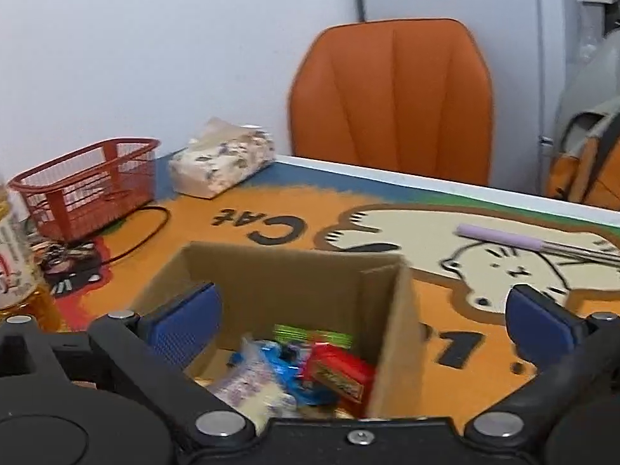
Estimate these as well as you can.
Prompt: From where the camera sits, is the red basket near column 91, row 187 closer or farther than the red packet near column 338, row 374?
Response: Farther

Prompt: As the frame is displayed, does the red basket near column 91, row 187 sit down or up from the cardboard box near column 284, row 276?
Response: Up

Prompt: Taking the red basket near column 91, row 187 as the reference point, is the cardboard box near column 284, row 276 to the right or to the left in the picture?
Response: Right

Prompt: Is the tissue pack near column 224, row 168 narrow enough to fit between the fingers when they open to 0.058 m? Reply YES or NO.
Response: NO

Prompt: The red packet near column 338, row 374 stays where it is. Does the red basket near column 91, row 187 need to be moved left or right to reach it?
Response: Right

